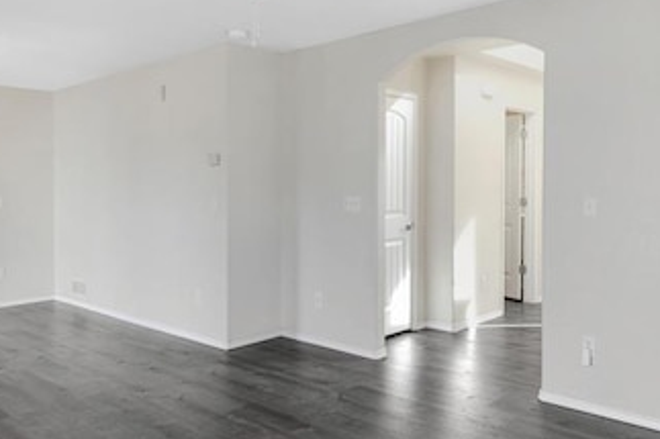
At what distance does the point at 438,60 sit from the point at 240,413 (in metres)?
3.65

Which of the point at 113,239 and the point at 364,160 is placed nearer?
the point at 364,160

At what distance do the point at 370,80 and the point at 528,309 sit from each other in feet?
11.5

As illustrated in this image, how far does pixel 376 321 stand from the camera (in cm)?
470

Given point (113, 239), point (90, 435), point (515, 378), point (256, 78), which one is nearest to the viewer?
point (90, 435)

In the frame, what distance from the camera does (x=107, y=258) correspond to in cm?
615

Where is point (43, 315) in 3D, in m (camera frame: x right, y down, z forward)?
(-2.99, 1.00, 6.05)

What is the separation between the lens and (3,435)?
3135mm

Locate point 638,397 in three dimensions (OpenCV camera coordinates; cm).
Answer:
(170, 98, 343)

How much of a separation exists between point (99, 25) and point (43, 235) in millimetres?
3519

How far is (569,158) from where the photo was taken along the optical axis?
3642 mm

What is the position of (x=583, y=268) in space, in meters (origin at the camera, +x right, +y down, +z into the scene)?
(1.48, 0.29, 3.61)

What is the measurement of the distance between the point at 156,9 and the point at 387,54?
5.61ft

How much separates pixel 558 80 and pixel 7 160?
18.9 feet

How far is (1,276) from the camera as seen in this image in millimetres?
6440

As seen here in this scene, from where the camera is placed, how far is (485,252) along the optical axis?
236 inches

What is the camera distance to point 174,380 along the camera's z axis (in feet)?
13.4

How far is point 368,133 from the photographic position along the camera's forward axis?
469cm

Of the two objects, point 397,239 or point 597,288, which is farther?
point 397,239

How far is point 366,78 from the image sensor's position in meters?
4.67

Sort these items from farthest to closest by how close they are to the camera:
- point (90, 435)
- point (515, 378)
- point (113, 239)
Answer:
1. point (113, 239)
2. point (515, 378)
3. point (90, 435)

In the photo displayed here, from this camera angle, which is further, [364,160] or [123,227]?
[123,227]

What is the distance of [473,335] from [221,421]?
2801 mm
